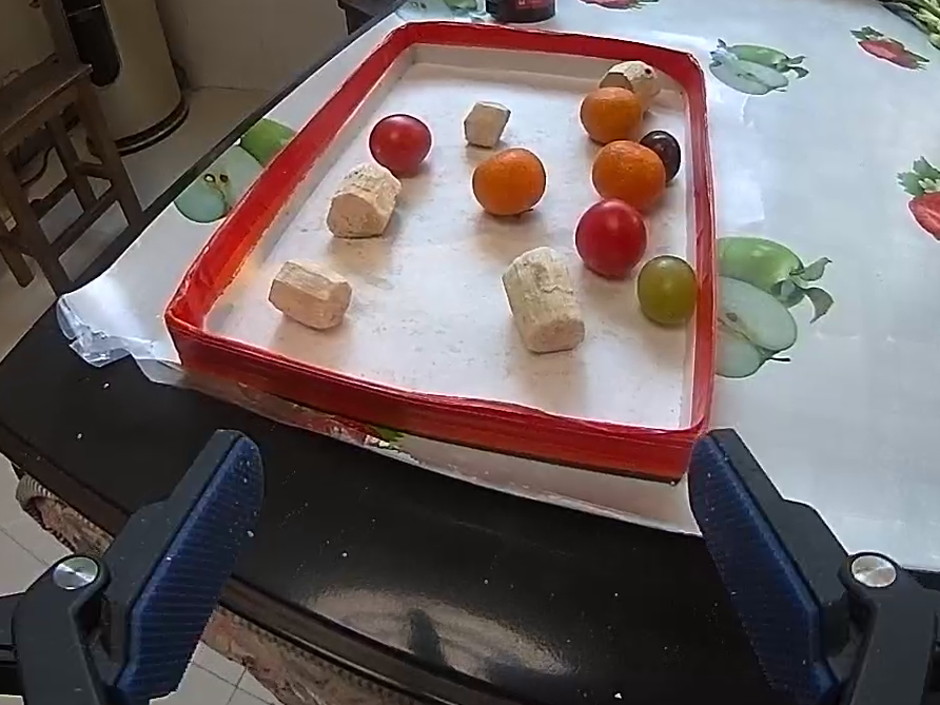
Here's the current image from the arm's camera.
gripper opening for the small red fruit at (613, 231): 1.2 inches
the green grape z distance from camera: 9.9 inches
depth of the small red fruit at (613, 231): 10.5 inches
